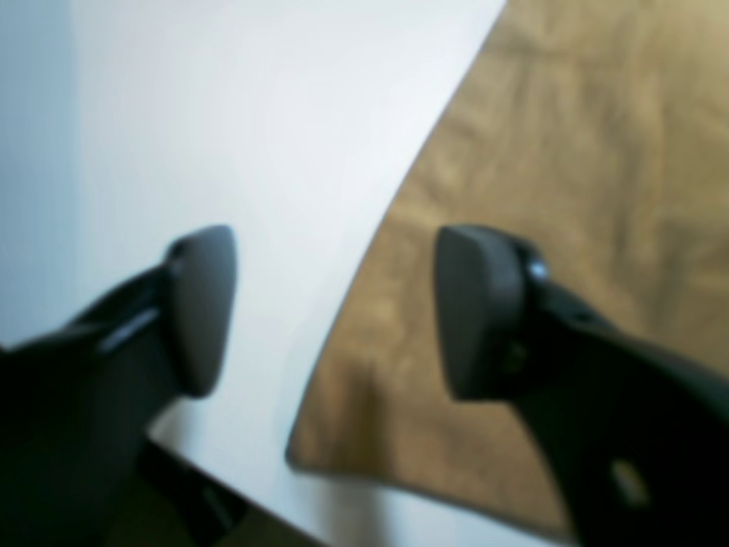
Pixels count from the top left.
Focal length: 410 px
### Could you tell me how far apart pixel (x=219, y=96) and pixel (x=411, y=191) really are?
approx 10.6 cm

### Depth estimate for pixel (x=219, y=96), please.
Approximately 19.8 cm.

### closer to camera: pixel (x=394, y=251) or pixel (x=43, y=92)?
The nearer one is pixel (x=394, y=251).

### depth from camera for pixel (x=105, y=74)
Around 20.4 cm.

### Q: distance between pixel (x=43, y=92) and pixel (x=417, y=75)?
Close to 19.0 cm.

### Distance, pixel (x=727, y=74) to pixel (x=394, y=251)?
About 17.2 cm, straight-line.

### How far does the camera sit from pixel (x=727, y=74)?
The camera is 19.3 cm from pixel (x=727, y=74).

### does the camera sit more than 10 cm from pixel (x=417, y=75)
Yes

